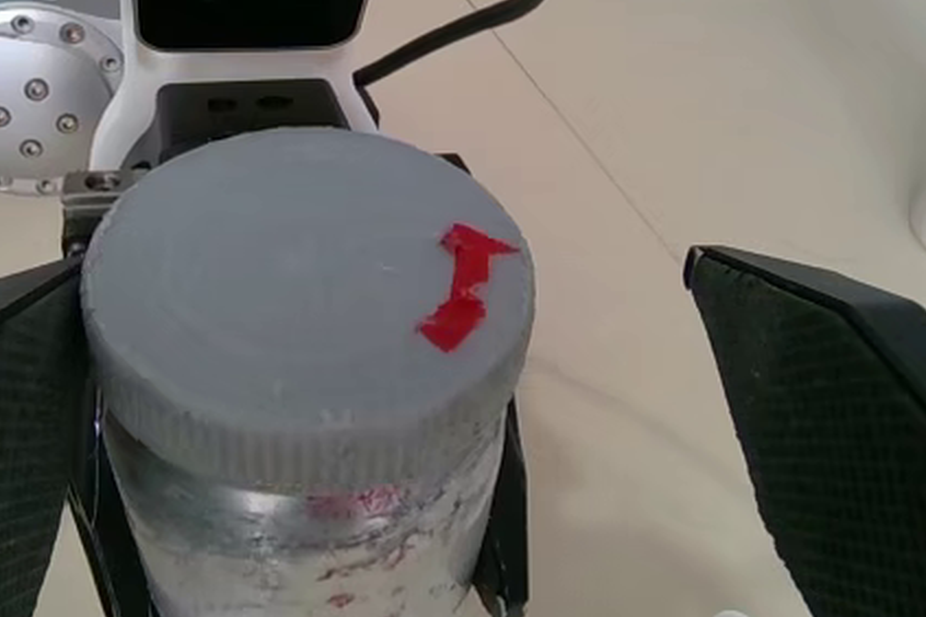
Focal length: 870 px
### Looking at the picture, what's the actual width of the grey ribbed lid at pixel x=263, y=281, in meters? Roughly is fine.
About 0.04 meters, judging by the image.

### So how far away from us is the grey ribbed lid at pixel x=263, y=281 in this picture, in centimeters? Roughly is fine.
9 centimeters, roughly.

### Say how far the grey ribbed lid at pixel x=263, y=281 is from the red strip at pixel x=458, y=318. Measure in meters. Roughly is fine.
They're about 0.02 meters apart.

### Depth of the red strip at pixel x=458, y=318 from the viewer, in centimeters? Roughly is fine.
It's 8 centimeters away.

